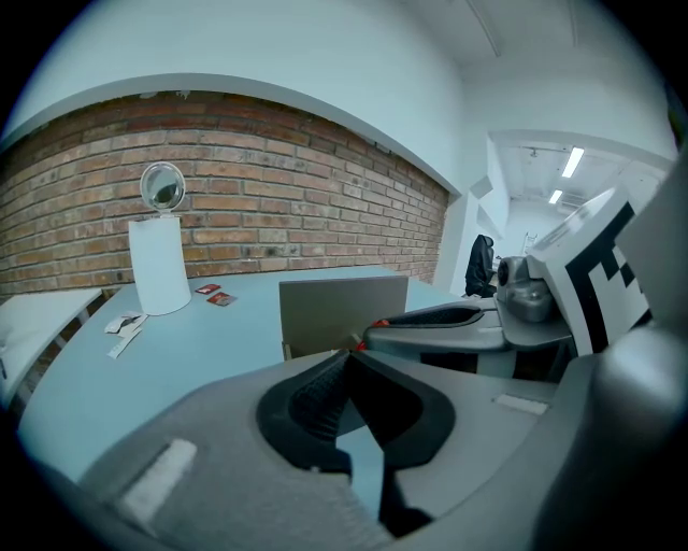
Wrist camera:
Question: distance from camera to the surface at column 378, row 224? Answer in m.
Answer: 0.865

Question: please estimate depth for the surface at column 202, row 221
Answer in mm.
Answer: 420

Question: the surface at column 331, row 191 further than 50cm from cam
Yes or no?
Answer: yes

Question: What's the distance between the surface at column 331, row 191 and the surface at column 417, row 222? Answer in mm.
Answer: 706

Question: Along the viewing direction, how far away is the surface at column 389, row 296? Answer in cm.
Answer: 18.7

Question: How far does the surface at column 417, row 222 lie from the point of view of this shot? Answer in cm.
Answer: 106.7

